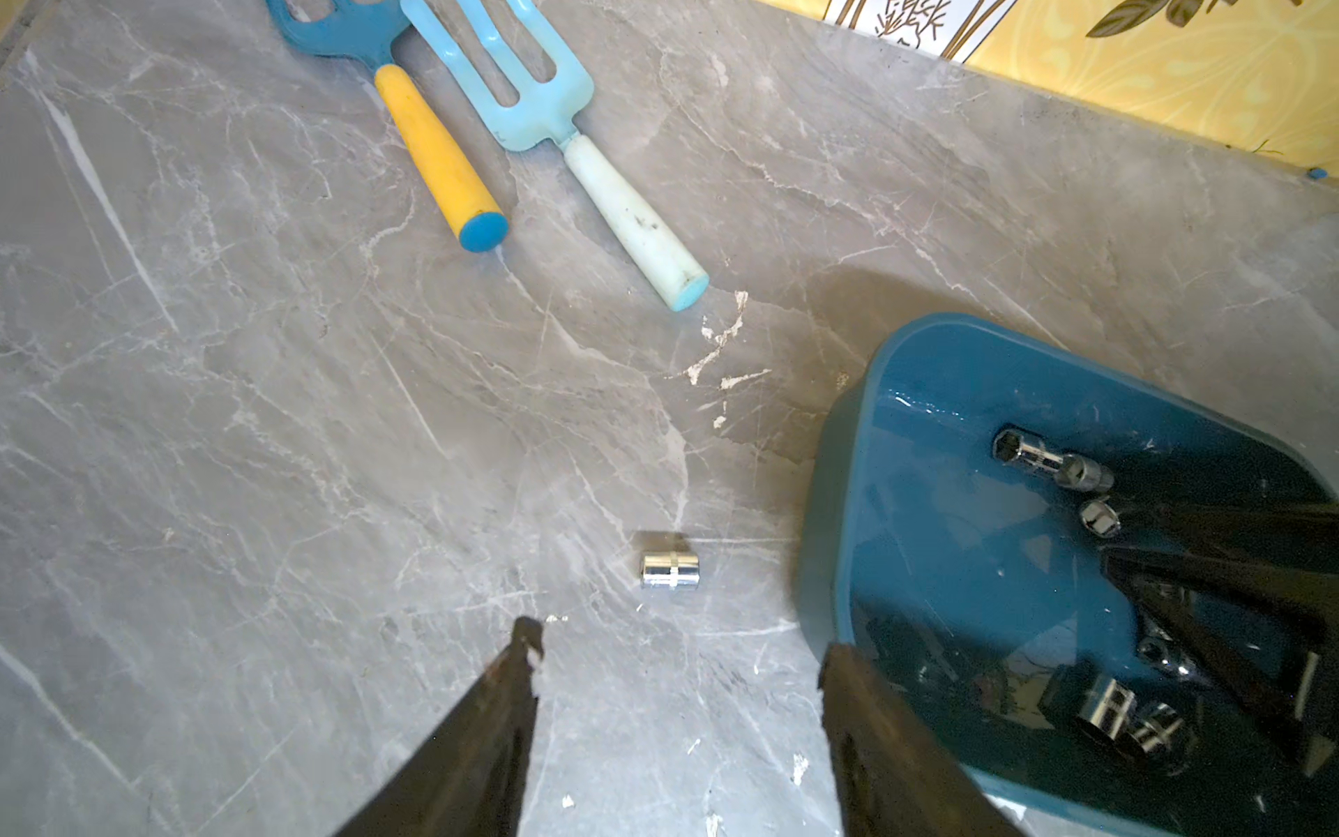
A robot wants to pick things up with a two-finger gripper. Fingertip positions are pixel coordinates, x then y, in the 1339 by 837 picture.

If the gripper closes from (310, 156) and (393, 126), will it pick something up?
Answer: No

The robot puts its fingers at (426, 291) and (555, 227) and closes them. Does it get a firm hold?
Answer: No

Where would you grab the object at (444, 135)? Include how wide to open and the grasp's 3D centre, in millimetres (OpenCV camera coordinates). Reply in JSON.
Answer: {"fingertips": [[398, 179], [477, 147]], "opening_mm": 43, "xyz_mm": [-121, -118, 243]}

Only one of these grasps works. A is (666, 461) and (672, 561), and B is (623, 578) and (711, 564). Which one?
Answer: B

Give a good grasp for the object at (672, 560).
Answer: [[667, 527], [668, 613]]

